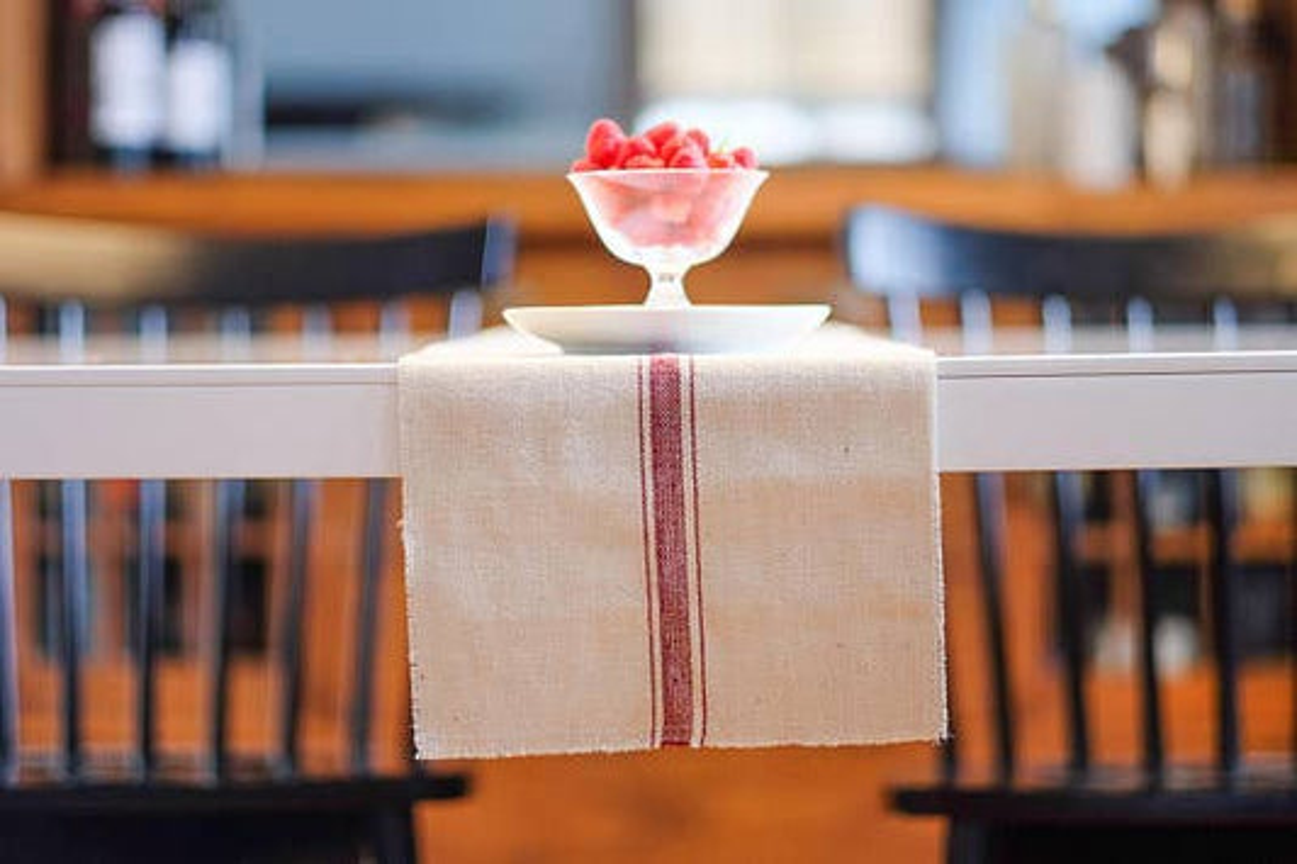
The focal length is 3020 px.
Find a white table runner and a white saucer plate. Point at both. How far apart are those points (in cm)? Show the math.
White table runner: at (672, 546), depth: about 187.8 cm
White saucer plate: at (667, 327), depth: about 201.9 cm
Difference in the image plane: about 14.1 cm
Depth difference = 201.9 - 187.8 = 14.1 cm
Distance = sqrt(difference in the image plane^2 + depth difference^2) = sqrt(14.1^2 + 14.1^2) = 19.9 cm
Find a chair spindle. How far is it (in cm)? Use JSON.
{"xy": [74, 560], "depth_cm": 266.2}
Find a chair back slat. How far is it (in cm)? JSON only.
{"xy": [989, 548], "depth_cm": 259.7}
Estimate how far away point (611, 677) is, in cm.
189.1
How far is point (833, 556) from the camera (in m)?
1.879
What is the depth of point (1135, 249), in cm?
287.5
